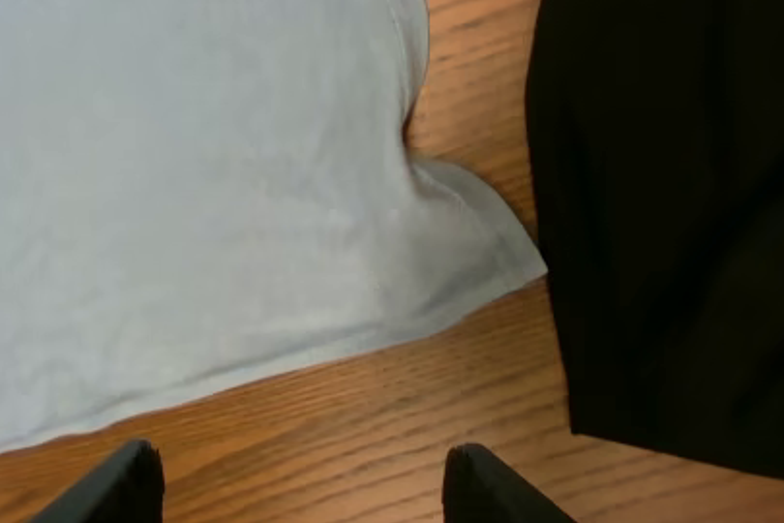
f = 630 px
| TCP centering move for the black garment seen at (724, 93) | 14.1cm to the right / 3.1cm up. |
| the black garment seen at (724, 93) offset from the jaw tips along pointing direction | 14.0cm. |
